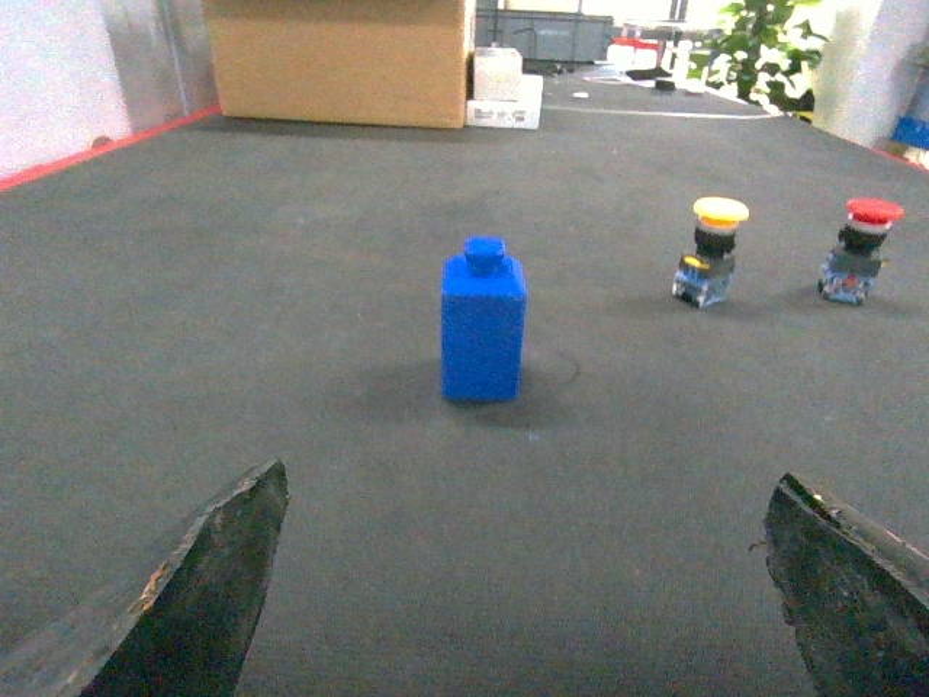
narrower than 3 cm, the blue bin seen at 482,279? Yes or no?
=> no
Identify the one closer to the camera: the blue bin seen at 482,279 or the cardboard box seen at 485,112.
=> the blue bin
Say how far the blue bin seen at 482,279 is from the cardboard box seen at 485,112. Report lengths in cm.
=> 92.3 cm
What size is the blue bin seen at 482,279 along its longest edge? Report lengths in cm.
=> 9.8 cm
